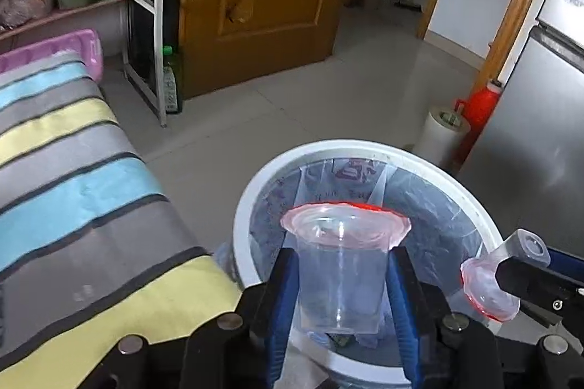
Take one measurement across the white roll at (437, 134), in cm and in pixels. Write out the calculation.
Physical size ≈ 11.1 cm
Opposite edges: (423, 127), (458, 145)
Size in pixels = √((458 − 423)² + (145 − 127)²) = 39 px
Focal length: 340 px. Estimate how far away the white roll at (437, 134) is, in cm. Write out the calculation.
Distance from the camera = focal length × physical size / size in pixels = 340 × 11.1 / 39 = 96.8 cm
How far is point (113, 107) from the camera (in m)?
1.002
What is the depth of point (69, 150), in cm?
19.8
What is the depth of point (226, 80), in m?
1.230
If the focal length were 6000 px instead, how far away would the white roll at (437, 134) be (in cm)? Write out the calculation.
Distance from the camera = focal length × physical size / size in pixels = 6000 × 11.1 / 39 = 1707.7 cm
